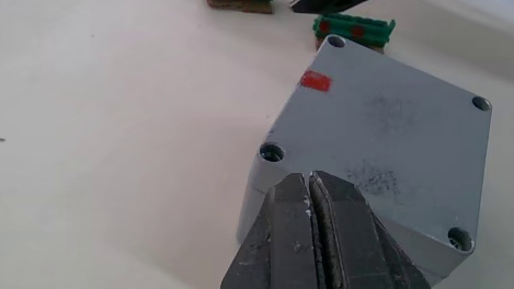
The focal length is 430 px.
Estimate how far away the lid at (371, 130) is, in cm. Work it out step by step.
Physical size ≈ 6.8 cm
Endpoints: (292, 95), (482, 180)
Apparent size = √((482 − 292)² + (180 − 95)²) = 208 px
Distance = focal length × physical size ÷ apparent size = 430 × 6.8 ÷ 208 = 14.1 cm
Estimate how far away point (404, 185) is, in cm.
13.3
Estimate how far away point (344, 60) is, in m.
0.167
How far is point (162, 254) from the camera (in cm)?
15.4
